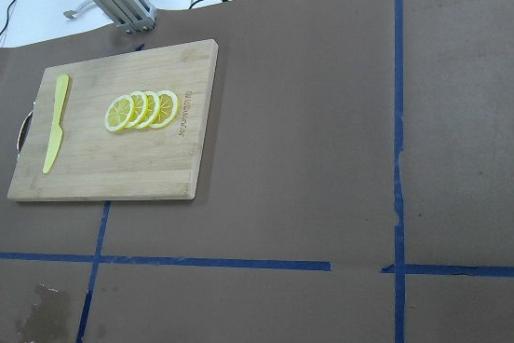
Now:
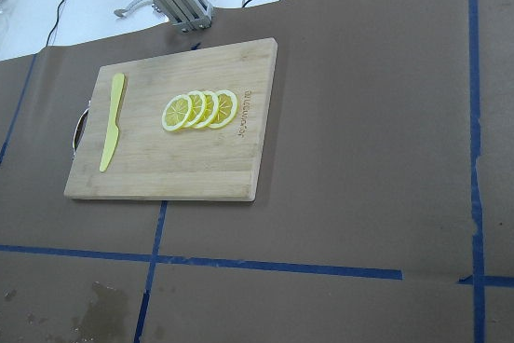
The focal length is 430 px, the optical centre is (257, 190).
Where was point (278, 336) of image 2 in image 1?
[215, 331]
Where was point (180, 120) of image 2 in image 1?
[122, 121]
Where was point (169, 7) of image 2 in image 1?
[112, 9]
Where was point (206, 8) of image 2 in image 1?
[148, 10]
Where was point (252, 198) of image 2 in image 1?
[192, 196]
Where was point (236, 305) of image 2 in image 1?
[175, 301]
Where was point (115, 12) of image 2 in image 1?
[65, 13]
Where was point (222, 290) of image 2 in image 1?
[162, 287]
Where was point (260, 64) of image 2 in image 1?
[200, 65]
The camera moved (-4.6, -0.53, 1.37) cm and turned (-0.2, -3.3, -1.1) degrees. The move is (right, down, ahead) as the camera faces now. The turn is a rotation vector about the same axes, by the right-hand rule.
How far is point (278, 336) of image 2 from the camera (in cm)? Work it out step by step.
Match in image 1: (215, 331)
Lens distortion: small
Without the rotation = (215, 331) rotated by (0.2, 3.3, 1.1) degrees = (237, 328)
Shift in x = 237 − 278 = -41 px
Pixels from centre = 237 − 257 = -20 px
Depth = (focal length × move right − pixels from centre × move ahead) / shift = (430 × (-4.6) − (-20) × 1.37) / (-41) = (-1978 − (-27.4)) / (-41) = -1950.6 / (-41) = 47.6 cm
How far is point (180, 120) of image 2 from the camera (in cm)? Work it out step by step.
Match in image 1: (122, 121)
Lens distortion: small
Without the rotation = (122, 121) rotated by (0.2, 3.3, 1.1) degrees = (150, 118)
Shift in x = 150 − 180 = -30 px
Pixels from centre = 150 − 257 = -107 px
Depth = (focal length × move right − pixels from centre × move ahead) / shift = (430 × (-4.6) − (-107) × 1.37) / (-30) = (-1978 − (-146.59)) / (-30) = -1831.41 / (-30) = 61.0 cm
